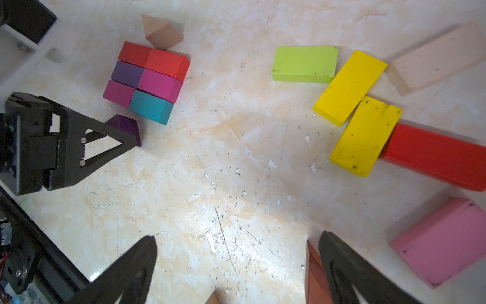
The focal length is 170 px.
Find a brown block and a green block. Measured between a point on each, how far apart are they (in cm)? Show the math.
Brown block: at (162, 35), depth ≈ 23.4 cm
Green block: at (301, 63), depth ≈ 17.4 cm
Offset in the image plane ≈ 17.9 cm
Depth offset = 23.4 - 17.4 = 6.0 cm
Total distance = √(offset in the image plane² + depth offset²) = √(17.9² + 6.0²) = 18.9 cm
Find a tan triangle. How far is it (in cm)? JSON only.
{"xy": [152, 23], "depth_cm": 23.1}
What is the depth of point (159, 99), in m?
0.227
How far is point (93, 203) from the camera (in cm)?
25.7
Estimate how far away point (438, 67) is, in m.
0.139
